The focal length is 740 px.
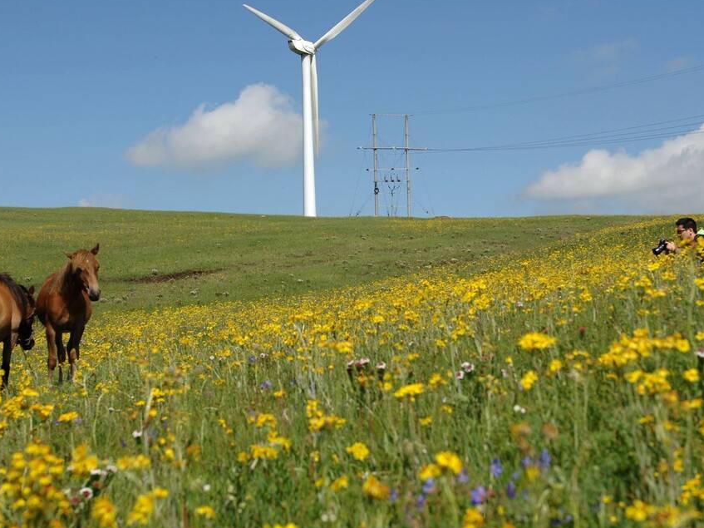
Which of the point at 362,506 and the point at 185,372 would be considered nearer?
the point at 362,506

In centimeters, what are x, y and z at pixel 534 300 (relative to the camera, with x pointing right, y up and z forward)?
(201, -40, 823)

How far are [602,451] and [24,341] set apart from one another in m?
13.7

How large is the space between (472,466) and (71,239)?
6029cm

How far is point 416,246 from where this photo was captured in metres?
52.3

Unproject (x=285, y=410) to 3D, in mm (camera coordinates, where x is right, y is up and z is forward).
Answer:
(-474, -1038, 5276)

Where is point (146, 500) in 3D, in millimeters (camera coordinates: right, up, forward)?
(-838, -965, 3019)

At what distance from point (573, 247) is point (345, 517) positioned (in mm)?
36799

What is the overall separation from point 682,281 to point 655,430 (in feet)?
14.3

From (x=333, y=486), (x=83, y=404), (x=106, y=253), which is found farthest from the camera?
(x=106, y=253)

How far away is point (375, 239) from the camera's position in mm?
58091

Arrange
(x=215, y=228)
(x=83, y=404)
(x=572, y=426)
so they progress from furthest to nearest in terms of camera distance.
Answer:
(x=215, y=228), (x=83, y=404), (x=572, y=426)

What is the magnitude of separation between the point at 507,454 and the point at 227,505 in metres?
1.65

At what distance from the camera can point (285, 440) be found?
4054 millimetres

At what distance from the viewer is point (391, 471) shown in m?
4.15

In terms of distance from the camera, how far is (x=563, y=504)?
11.6 feet

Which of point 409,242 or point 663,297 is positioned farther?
point 409,242

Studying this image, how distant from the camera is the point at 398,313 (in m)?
9.37

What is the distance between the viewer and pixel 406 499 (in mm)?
3434

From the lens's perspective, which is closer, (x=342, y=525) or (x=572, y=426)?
(x=342, y=525)

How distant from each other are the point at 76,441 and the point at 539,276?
6597mm

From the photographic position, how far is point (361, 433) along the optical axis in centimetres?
500

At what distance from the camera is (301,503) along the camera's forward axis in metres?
4.10
